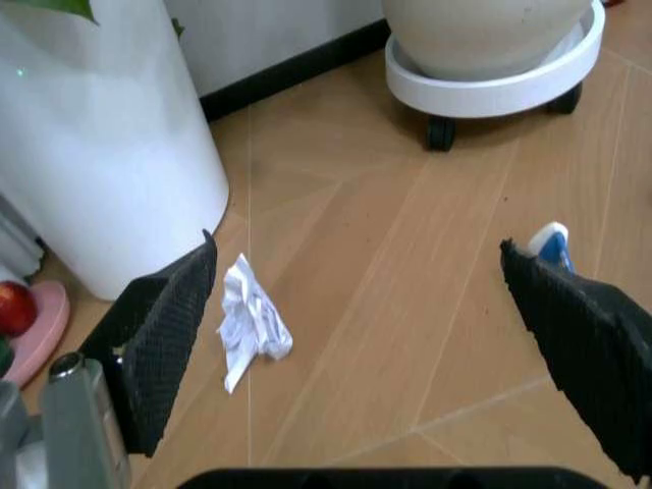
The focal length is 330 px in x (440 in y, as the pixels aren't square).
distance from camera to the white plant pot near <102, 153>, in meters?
About 0.496 m

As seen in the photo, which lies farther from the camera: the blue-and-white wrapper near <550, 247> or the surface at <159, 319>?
The blue-and-white wrapper near <550, 247>

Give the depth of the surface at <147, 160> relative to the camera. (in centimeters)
About 54.1 cm

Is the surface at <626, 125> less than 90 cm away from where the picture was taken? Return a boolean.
True

